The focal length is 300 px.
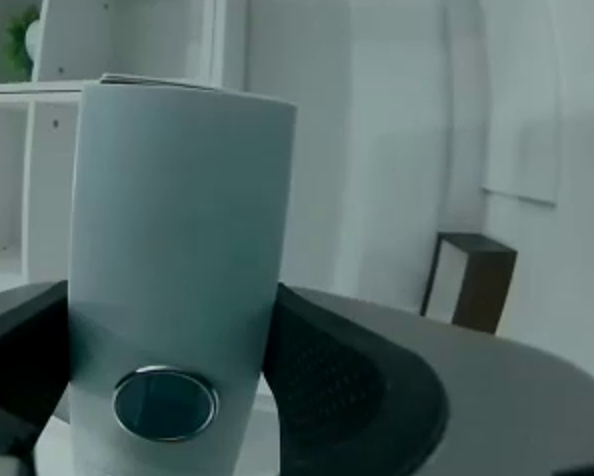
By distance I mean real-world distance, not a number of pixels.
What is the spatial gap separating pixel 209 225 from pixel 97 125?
0.122 feet

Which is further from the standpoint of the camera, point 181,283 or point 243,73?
point 243,73

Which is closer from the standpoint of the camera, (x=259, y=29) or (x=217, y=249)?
(x=217, y=249)

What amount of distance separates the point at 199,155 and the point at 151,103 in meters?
0.02

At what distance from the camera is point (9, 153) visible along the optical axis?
508 millimetres

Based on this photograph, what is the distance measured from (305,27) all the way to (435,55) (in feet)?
0.88

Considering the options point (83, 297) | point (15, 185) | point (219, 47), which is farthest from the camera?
point (15, 185)

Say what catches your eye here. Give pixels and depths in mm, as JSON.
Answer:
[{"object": "box", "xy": [177, 231], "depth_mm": 70}]

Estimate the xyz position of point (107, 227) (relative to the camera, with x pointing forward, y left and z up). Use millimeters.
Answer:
(64, 45, 0)

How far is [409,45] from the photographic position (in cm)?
54.9

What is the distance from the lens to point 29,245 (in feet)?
1.25

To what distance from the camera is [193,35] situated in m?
0.50

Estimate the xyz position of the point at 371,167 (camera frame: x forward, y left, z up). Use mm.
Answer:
(609, -146, 130)

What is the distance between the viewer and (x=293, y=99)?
1.859ft

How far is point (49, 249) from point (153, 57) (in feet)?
1.50

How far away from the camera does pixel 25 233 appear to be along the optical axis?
14.61 inches

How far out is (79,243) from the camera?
0.06m

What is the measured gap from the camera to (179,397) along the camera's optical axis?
8.4 cm
